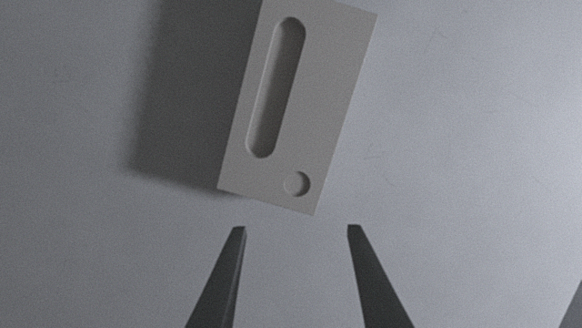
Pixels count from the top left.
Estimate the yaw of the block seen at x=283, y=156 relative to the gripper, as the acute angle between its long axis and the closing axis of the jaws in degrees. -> 73
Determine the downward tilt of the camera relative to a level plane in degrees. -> 78
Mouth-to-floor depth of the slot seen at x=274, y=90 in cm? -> 1.0
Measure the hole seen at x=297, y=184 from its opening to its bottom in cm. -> 0.3
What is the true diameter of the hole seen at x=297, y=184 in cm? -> 2.1
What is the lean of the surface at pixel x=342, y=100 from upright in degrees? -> 90
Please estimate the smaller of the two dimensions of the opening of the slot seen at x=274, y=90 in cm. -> 2.3
